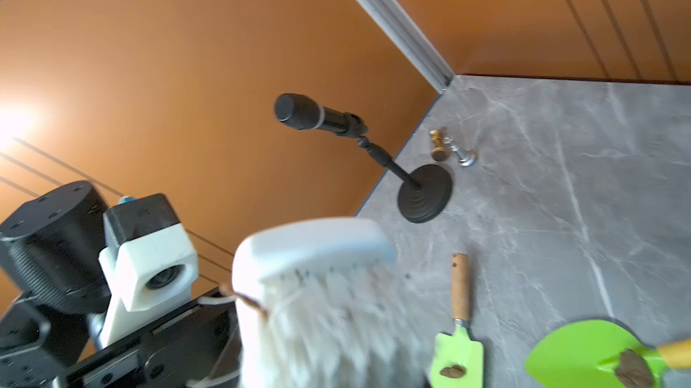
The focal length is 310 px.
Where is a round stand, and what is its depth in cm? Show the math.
Pixel: (422, 202)
Opposite edges: (406, 218), (443, 168)
Apparent size = sqrt((443 - 406)**2 + (218 - 168)**2) = 62 px
True size ~ 11.2 cm
Distance from the camera = focal length * true size / apparent size = 310 * 11.2 / 62 = 56.0 cm
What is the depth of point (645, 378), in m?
0.270
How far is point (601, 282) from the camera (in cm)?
33.2
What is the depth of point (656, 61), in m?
0.389
